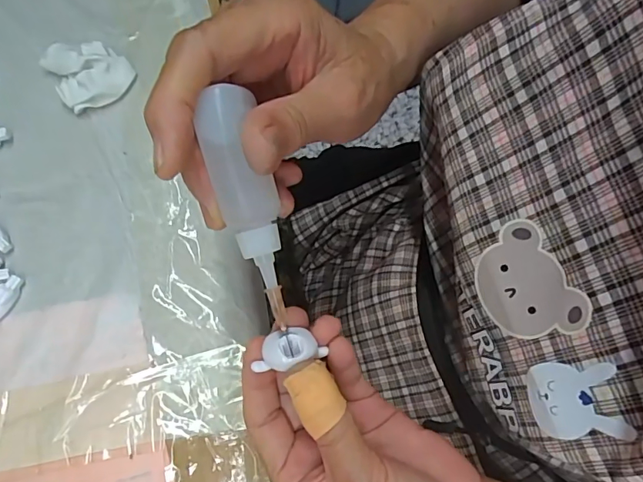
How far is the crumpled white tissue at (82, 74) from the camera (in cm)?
30.8
